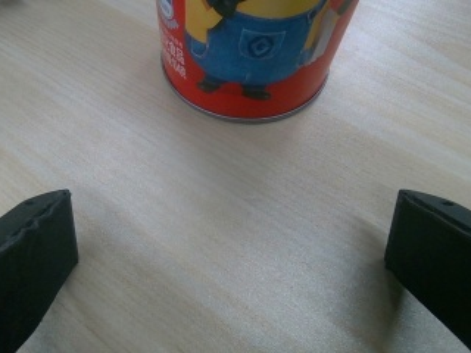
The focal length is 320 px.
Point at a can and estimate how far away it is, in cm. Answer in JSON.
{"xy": [249, 49], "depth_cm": 9.3}
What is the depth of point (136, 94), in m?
0.130
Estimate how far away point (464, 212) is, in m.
0.069
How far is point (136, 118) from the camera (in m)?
0.125
